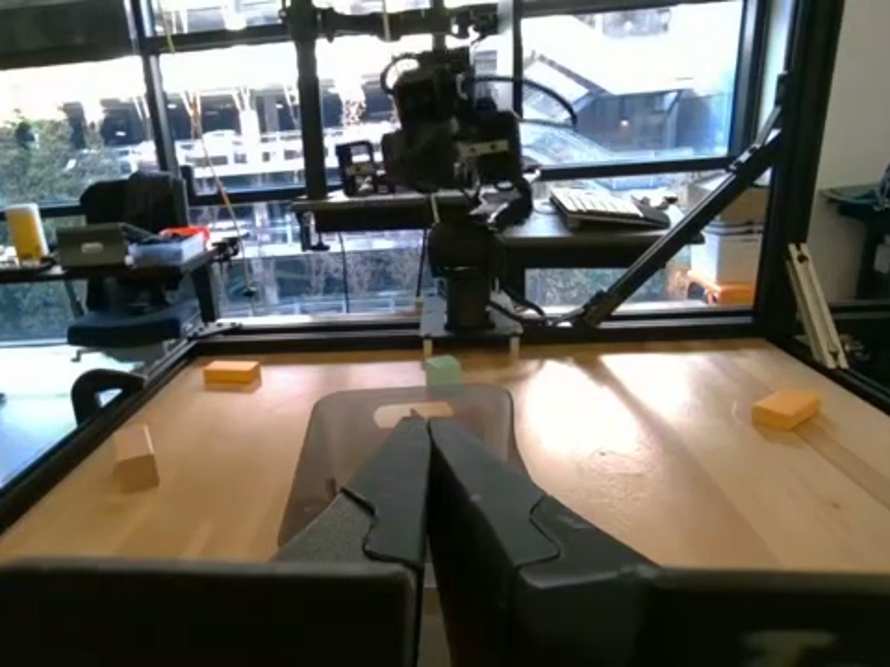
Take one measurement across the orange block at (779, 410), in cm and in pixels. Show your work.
Actual span: about 5.7 cm
Opposite edges: (753, 410), (816, 410)
Span in the image = 816 - 753 = 63 px
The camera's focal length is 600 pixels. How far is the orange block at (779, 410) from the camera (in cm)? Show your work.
Depth = focal length * actual span / span in the image = 600 * 5.7 / 63 = 54.3 cm
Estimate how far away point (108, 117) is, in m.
3.138
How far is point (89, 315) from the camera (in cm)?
280.3
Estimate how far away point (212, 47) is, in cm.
299.4
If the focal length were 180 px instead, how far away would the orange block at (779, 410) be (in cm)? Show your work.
Depth = focal length * actual span / span in the image = 180 * 5.7 / 63 = 16.3 cm
